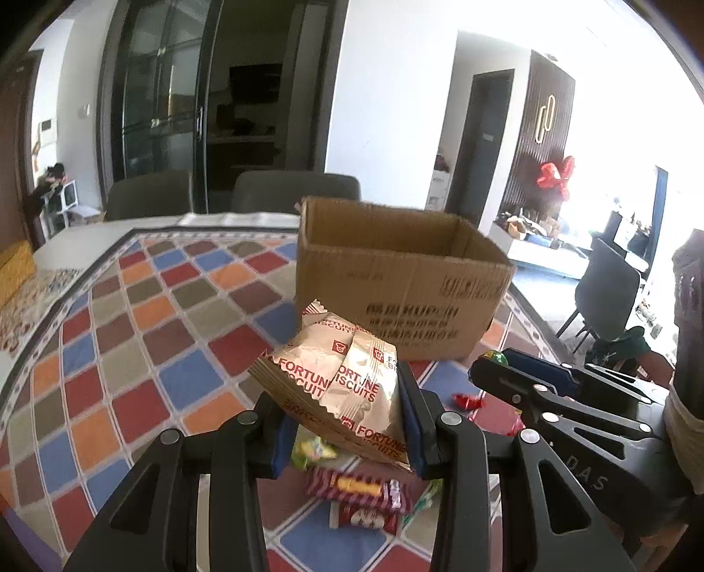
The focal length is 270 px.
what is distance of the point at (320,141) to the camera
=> Around 121.0 centimetres.
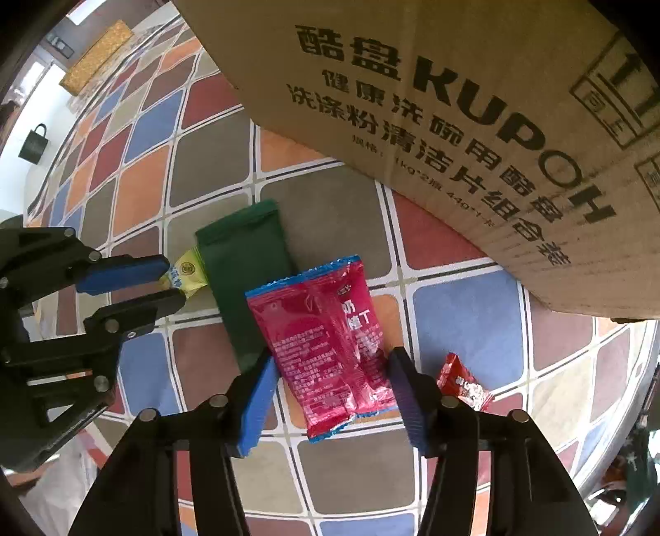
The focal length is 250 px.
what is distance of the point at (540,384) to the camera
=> Around 11.3 centimetres.
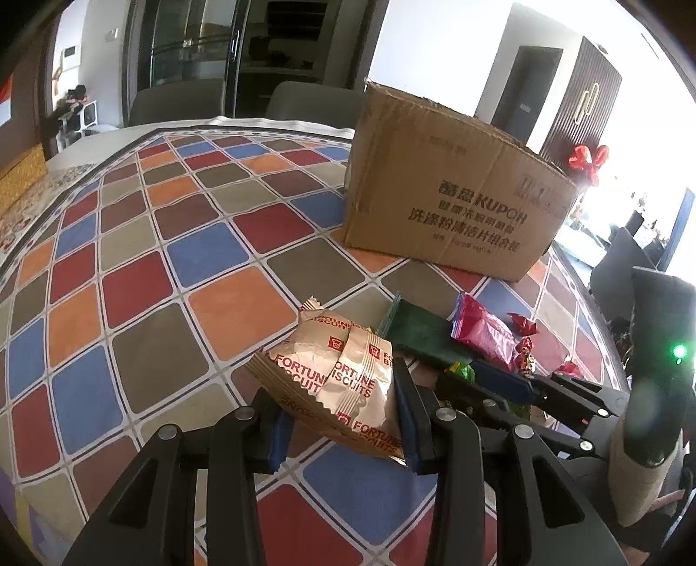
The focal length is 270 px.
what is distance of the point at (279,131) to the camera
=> Around 49.9 centimetres.
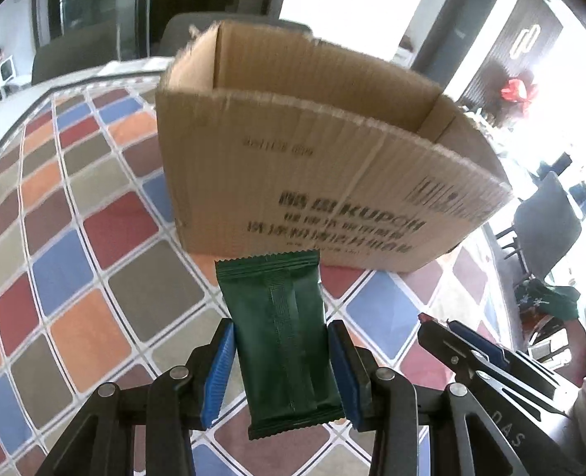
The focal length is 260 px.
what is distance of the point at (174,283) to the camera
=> Around 18.9 centimetres.
